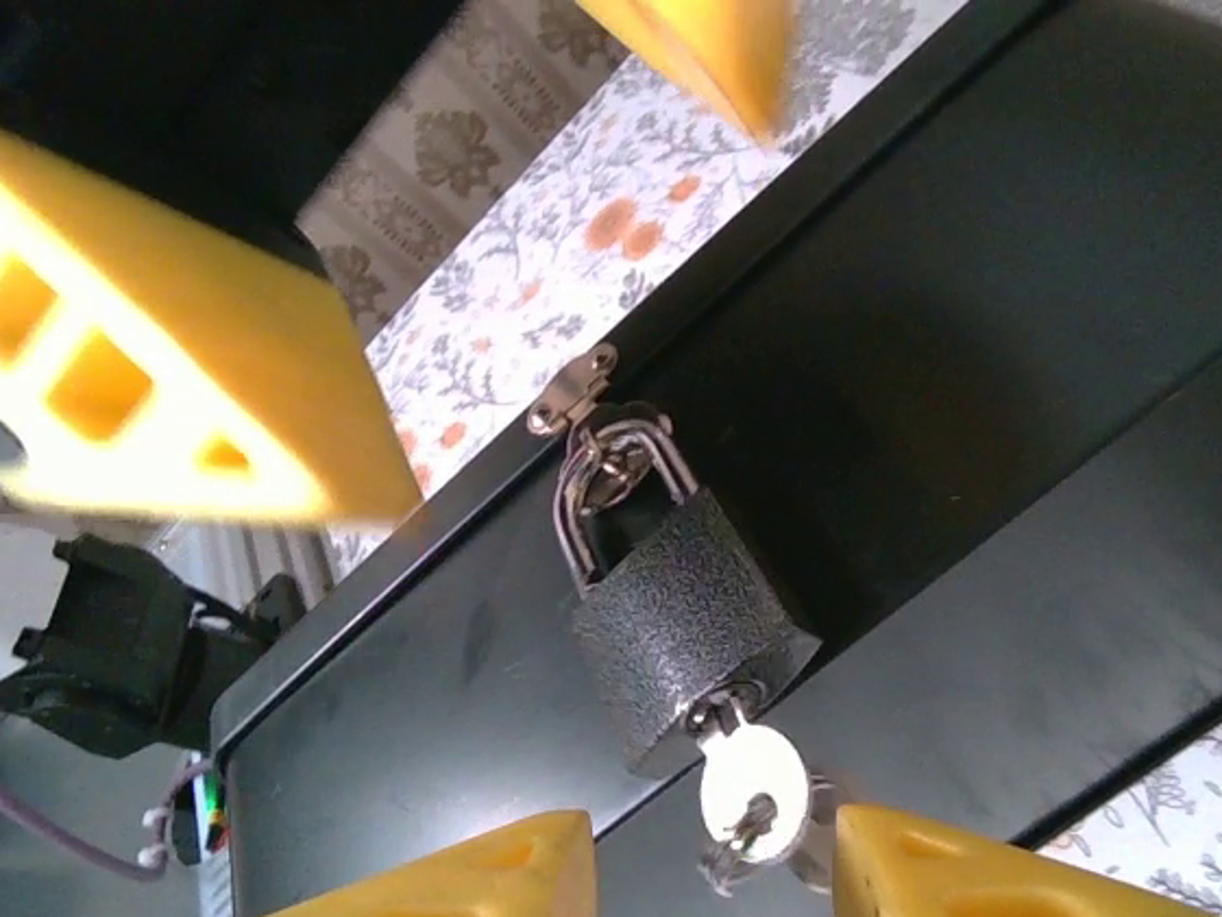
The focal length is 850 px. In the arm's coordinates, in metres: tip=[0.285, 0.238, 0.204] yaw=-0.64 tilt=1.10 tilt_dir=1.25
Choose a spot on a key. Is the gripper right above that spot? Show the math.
Key: at (754, 778)
Spot straight below the gripper: (778, 867)
Error right in the picture ≈ -0.001 m
Error up in the picture ≈ 0.011 m
Picture right, in the arm's axes = (cos(yaw), sin(yaw)) = (cos(-0.64), sin(-0.64)) = (0.802, -0.597)
Picture up, in the arm's axes = (-sin(yaw), cos(yaw)) = (0.597, 0.802)
Move = error right × picture right + error up × picture up = -0.001 × (0.802, -0.597) + 0.011 × (0.597, 0.802) = (0.006, 0.009) m
Goal = tip + move = (0.285, 0.238) + (0.006, 0.009) = (0.291, 0.247) m
Length of the move = √(0.006² + 0.009²) = 0.011 m
Lined up (within 0.02 m)? 0.011 < 0.02, so yes
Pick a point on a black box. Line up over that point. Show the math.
Black box: at (1046, 327)
Spot straight below the gripper: (778, 867)
Error right in the picture ≈ 0.048 m
Error up in the picture ≈ 0.068 m
Picture right, in the arm's axes = (cos(yaw), sin(yaw)) = (cos(-0.64), sin(-0.64)) = (0.802, -0.597)
Picture up, in the arm's axes = (-sin(yaw), cos(yaw)) = (0.597, 0.802)
Move = error right × picture right + error up × picture up = 0.048 × (0.802, -0.597) + 0.068 × (0.597, 0.802) = (0.079, 0.026) m
Goal = tip + move = (0.285, 0.238) + (0.079, 0.026) = (0.364, 0.264) m
Length of the move = √(0.079² + 0.026²) = 0.083 m
Lined up to begin with (within 0.02 m)? 0.083 ≥ 0.02, so no
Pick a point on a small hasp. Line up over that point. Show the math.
Small hasp: at (573, 395)
Spot straight below the gripper: (778, 867)
Error right in the picture ≈ -0.031 m
Error up in the picture ≈ 0.085 m
Picture right, in the arm's axes = (cos(yaw), sin(yaw)) = (cos(-0.64), sin(-0.64)) = (0.802, -0.597)
Picture up, in the arm's axes = (-sin(yaw), cos(yaw)) = (0.597, 0.802)
Move = error right × picture right + error up × picture up = -0.031 × (0.802, -0.597) + 0.085 × (0.597, 0.802) = (0.026, 0.087) m
Goal = tip + move = (0.285, 0.238) + (0.026, 0.087) = (0.311, 0.325) m
Length of the move = √(0.026² + 0.087²) = 0.091 m
Lined up to begin with (within 0.02 m)? 0.091 ≥ 0.02, so no
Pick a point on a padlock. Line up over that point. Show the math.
Padlock: at (680, 643)
Spot straight below the gripper: (778, 867)
Error right in the picture ≈ -0.006 m
Error up in the picture ≈ 0.027 m
Picture right, in the arm's axes = (cos(yaw), sin(yaw)) = (cos(-0.64), sin(-0.64)) = (0.802, -0.597)
Picture up, in the arm's axes = (-sin(yaw), cos(yaw)) = (0.597, 0.802)
Move = error right × picture right + error up × picture up = -0.006 × (0.802, -0.597) + 0.027 × (0.597, 0.802) = (0.011, 0.025) m
Goal = tip + move = (0.285, 0.238) + (0.011, 0.025) = (0.296, 0.263) m
Length of the move = √(0.011² + 0.025²) = 0.027 m
Lined up to begin with (within 0.02 m)? 0.027 ≥ 0.02, so no
